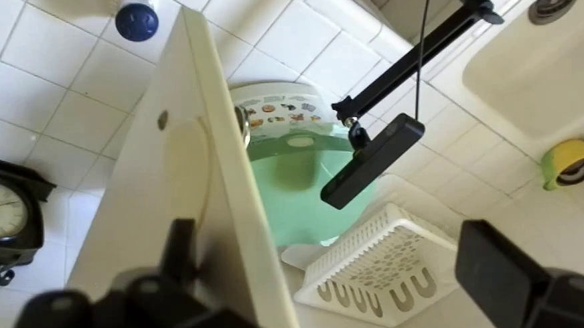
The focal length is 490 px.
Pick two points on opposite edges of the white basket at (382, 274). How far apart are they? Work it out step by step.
True span ≈ 35.0 cm
Edges: (329, 310), (442, 231)
Span in pixels = √((442 − 329)² + (310 − 231)²) = 138 px
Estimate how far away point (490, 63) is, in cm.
104.3
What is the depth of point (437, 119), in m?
1.03
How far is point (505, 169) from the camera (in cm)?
119.7
